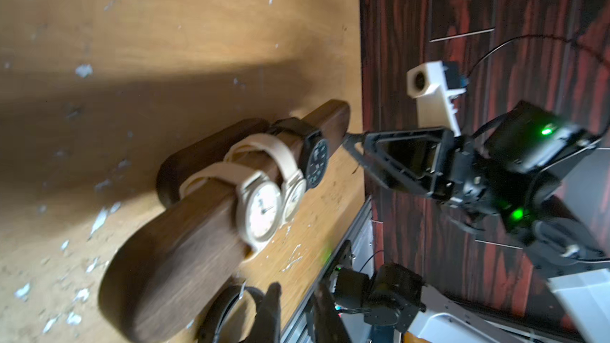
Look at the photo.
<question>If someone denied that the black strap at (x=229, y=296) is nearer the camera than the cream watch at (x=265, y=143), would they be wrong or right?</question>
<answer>right</answer>
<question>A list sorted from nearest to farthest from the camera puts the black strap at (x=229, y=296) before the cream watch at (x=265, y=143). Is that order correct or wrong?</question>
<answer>wrong</answer>
